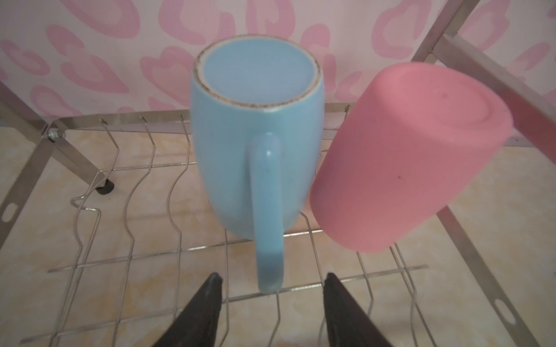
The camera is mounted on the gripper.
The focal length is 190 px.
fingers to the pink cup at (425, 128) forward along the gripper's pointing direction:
18 millimeters
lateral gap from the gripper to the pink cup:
right by 66 millimeters
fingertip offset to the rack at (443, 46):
right by 123 millimeters, up by 101 millimeters, forward by 96 millimeters
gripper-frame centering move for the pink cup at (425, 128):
right by 66 millimeters, up by 67 millimeters
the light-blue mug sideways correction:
left by 4 millimeters
